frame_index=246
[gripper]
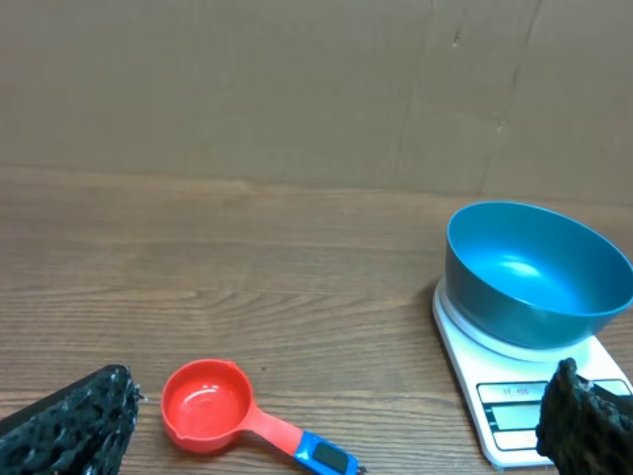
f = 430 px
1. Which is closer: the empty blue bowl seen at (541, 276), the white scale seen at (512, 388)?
The white scale
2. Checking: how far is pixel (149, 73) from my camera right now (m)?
About 0.569 meters
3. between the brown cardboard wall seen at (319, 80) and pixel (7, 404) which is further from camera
The brown cardboard wall seen at (319, 80)
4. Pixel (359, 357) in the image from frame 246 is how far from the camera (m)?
About 0.390 meters
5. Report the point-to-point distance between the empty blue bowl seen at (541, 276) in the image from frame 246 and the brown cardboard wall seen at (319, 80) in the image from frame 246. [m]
About 0.370 meters
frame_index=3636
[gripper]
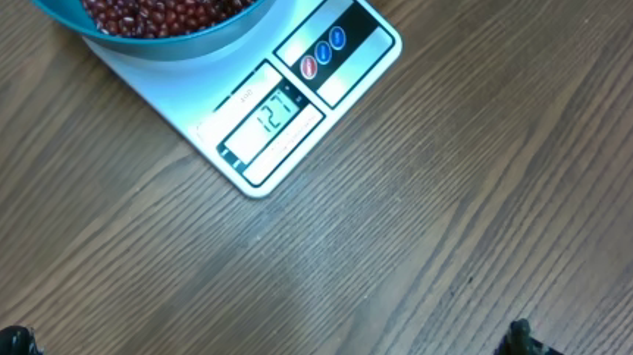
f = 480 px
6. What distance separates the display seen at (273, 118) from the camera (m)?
About 0.312 meters
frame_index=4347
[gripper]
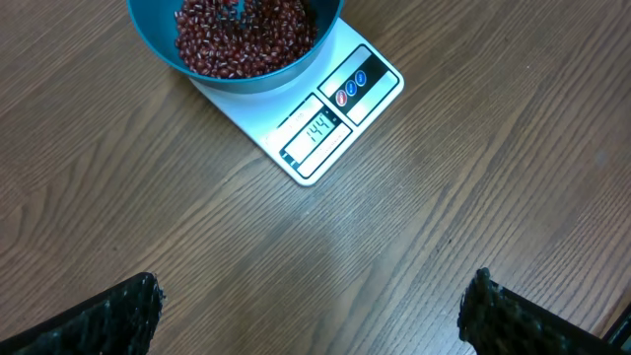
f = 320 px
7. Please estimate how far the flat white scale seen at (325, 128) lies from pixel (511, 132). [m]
About 0.198 meters
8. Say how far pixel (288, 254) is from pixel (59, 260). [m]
About 0.222 meters
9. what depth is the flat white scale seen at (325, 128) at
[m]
About 0.314 meters
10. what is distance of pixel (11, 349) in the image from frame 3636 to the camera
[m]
About 0.081 meters
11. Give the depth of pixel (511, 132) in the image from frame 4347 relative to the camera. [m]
About 0.336 meters
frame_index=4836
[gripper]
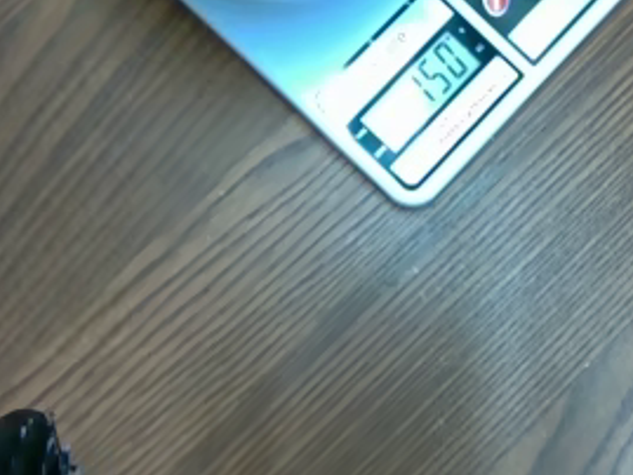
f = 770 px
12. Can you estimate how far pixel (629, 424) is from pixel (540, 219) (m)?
About 0.091 meters
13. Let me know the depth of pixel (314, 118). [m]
About 0.310 meters
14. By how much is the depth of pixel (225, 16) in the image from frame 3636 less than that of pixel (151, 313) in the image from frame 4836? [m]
0.045 meters
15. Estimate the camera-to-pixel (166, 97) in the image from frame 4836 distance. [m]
About 0.339 meters
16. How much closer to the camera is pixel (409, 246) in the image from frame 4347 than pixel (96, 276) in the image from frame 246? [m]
0.140 meters
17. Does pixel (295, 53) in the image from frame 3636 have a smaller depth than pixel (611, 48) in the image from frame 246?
Yes
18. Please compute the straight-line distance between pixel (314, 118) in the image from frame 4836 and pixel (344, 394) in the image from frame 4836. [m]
About 0.112 meters
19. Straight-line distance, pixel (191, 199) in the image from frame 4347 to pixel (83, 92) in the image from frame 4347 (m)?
About 0.166 meters
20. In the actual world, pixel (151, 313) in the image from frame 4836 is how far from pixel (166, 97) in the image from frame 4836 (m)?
About 0.092 meters
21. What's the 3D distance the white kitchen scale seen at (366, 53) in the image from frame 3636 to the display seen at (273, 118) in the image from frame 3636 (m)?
About 0.078 meters
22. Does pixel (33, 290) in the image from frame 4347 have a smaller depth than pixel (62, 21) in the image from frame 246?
Yes
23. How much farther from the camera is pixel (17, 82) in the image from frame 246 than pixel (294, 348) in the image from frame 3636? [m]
0.267 meters
